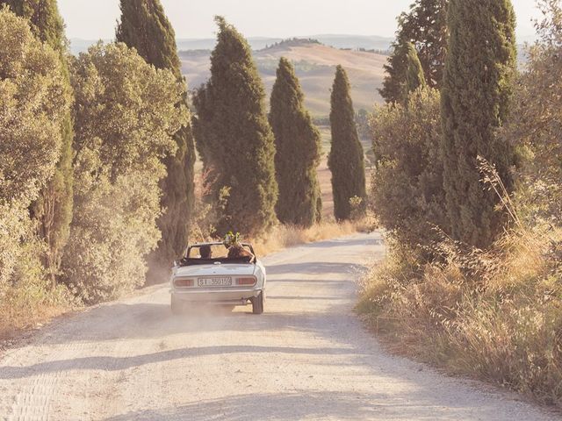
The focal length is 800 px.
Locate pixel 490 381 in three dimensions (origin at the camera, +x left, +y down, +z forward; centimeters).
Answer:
(-227, 186, 868)

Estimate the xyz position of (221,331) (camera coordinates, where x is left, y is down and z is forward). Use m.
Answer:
(0.94, 1.92, 12.75)

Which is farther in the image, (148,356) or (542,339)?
(148,356)

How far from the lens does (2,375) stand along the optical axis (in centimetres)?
936

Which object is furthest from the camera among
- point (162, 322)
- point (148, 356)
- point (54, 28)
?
point (54, 28)

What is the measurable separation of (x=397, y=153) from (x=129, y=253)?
288 inches

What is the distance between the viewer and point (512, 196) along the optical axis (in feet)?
43.0

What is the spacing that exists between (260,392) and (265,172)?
82.8ft

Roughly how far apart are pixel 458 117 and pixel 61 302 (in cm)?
871

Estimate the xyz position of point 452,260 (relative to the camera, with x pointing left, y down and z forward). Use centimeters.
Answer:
(-306, 90, 1427)

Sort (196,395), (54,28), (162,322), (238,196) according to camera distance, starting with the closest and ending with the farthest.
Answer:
(196,395), (162,322), (54,28), (238,196)

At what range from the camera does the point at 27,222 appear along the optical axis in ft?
51.1

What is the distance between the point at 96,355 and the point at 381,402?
4.49 m

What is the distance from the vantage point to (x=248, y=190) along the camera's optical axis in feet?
107

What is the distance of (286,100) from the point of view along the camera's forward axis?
42562 millimetres

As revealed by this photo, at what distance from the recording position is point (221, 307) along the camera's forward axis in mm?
16031

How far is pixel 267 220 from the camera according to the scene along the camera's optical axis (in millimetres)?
33281

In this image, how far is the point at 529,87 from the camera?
30.9 ft

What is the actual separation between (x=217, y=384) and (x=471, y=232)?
20.7ft

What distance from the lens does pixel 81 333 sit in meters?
12.5

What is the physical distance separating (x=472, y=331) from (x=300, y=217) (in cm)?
3193

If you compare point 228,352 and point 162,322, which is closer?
point 228,352
